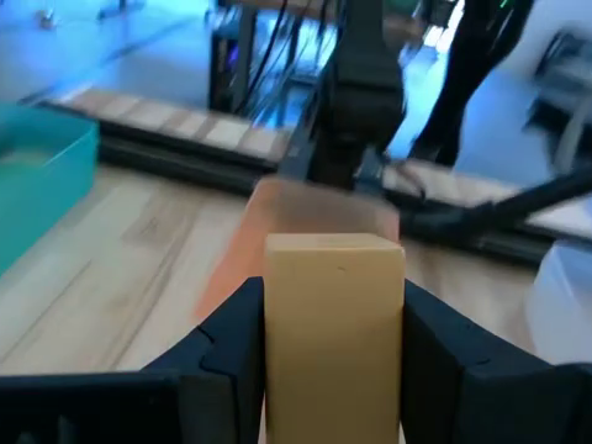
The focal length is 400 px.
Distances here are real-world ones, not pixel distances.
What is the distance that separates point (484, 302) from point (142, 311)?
1.020 ft

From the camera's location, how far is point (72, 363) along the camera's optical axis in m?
0.266

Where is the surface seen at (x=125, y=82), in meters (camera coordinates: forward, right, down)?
(2.560, -1.116, -0.912)

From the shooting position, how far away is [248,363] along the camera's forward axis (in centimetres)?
7.1

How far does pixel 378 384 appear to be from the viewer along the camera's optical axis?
8.3cm

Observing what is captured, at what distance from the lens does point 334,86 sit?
0.354 meters

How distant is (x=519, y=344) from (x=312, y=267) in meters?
0.346

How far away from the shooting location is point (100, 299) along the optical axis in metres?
0.311

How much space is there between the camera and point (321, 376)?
83 millimetres

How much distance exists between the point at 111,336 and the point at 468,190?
47.4cm

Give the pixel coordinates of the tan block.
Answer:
[333,323]

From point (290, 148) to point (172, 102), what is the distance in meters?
2.170

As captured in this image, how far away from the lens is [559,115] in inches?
66.55

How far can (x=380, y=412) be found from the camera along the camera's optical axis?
8.3 cm

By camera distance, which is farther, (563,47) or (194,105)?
(563,47)

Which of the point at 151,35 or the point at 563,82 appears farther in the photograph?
the point at 151,35

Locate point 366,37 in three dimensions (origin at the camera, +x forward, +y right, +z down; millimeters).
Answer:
(363, 63, -166)

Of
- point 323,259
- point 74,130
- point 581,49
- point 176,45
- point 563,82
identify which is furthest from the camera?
point 581,49
